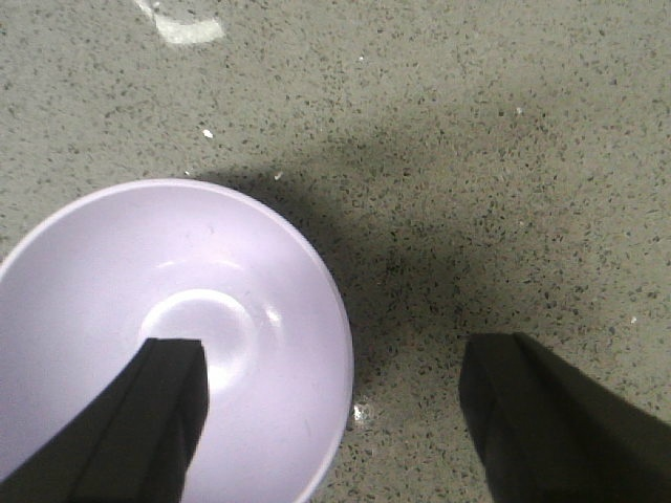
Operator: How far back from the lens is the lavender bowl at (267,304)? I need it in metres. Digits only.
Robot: 0.226
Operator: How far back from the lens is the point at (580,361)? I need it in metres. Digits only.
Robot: 0.247
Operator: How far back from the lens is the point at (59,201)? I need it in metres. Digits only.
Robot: 0.252
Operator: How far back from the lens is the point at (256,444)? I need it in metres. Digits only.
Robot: 0.208
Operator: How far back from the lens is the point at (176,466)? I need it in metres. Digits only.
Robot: 0.090
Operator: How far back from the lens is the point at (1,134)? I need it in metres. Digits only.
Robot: 0.256
